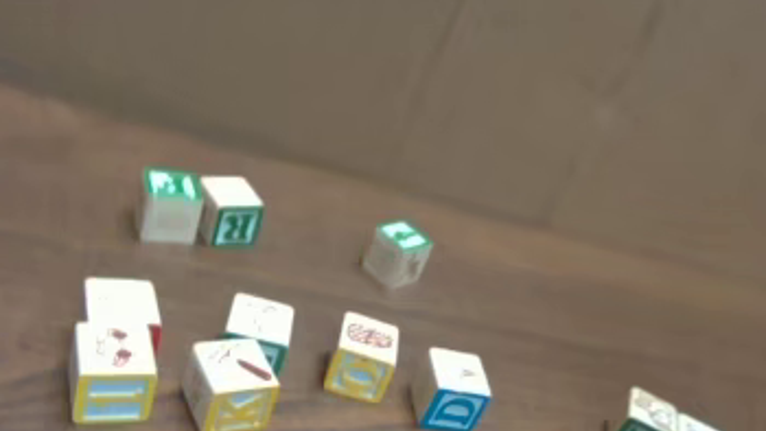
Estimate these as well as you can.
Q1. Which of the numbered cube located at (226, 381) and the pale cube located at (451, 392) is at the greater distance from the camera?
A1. pale cube

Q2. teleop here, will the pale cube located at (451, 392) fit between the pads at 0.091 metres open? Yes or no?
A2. yes

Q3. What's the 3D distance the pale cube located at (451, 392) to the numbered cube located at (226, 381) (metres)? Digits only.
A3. 0.113

